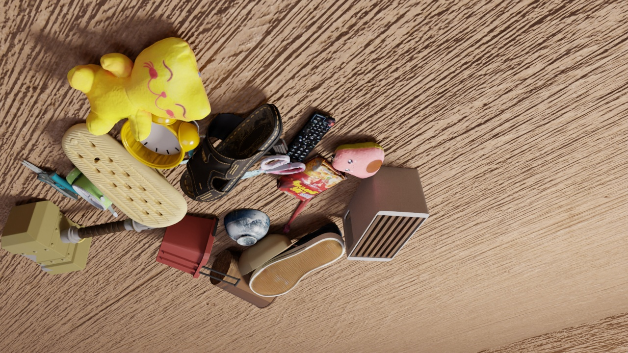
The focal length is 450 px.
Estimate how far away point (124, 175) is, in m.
0.83
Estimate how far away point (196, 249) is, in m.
1.03
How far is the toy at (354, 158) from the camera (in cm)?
90.4
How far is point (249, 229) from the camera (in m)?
1.07
